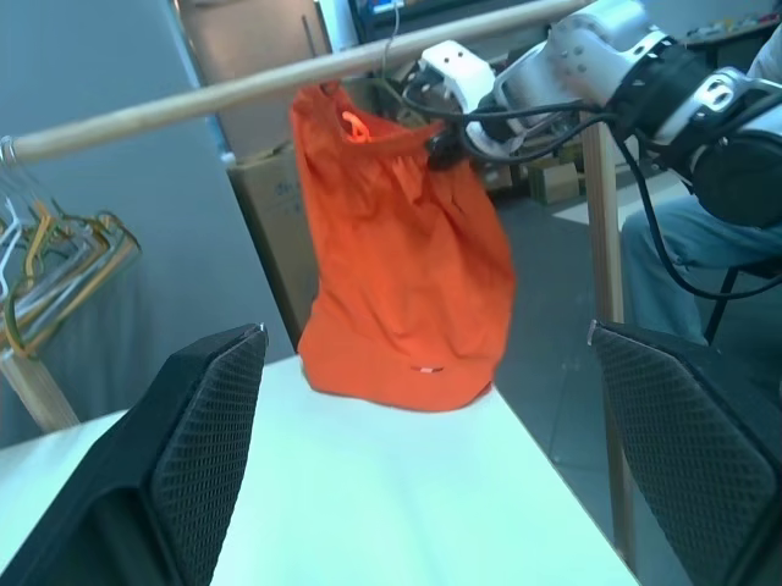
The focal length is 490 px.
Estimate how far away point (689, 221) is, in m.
0.975
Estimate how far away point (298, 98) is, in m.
0.478
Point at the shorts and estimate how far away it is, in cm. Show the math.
Pixel: (398, 280)
Edge pixels: (313, 248), (508, 242)
Size in the image = √((508 - 313)² + (248 - 242)²) = 195 px
Actual size ≈ 21.1 cm
Distance from the camera = focal length · actual size / size in the image = 490 · 21.1 / 195 = 53.0 cm
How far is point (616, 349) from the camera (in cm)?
9.5
